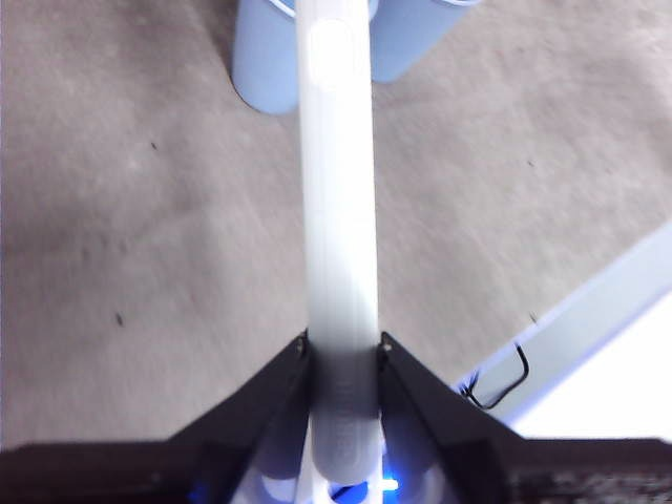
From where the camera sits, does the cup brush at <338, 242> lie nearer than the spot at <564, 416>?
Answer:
yes
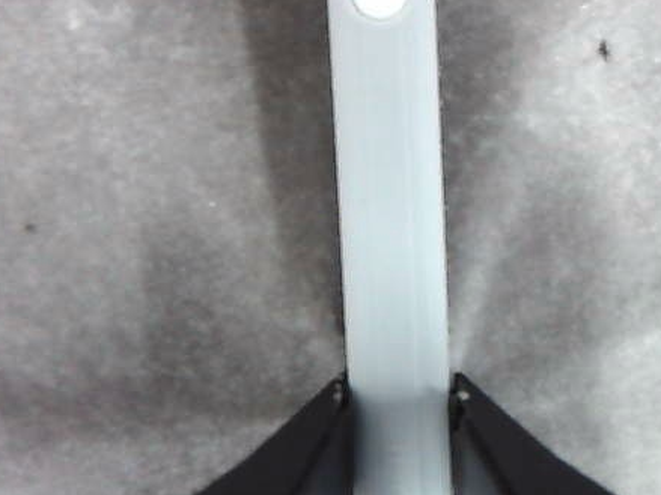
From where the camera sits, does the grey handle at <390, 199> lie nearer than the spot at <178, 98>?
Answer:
yes
